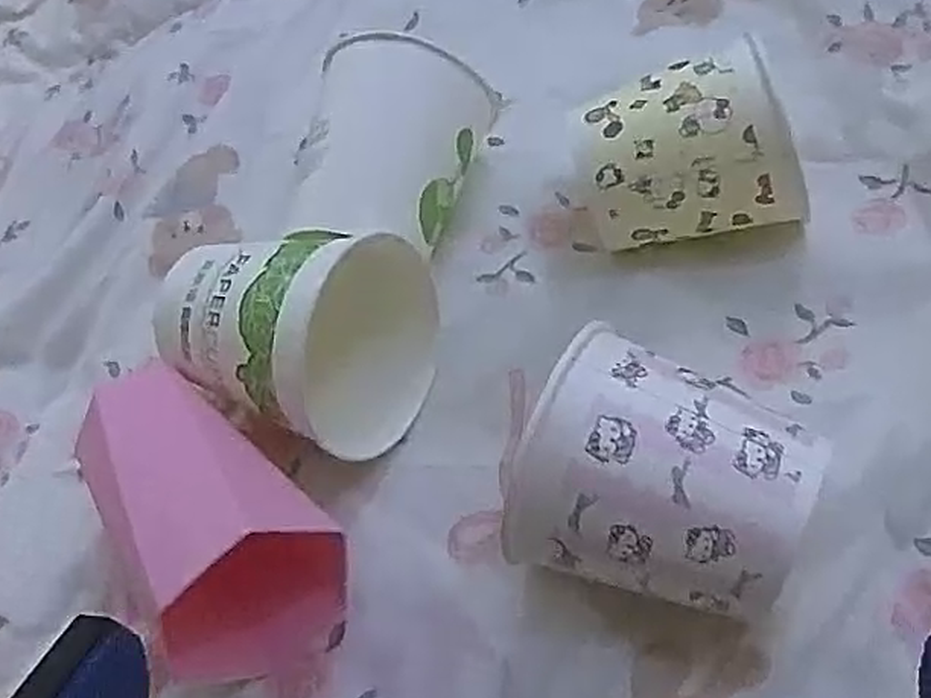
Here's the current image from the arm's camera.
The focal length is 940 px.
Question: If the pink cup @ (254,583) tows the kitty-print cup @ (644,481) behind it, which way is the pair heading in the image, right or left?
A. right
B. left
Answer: B. left

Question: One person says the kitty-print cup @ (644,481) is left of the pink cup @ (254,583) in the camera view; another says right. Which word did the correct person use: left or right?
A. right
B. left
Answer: A. right

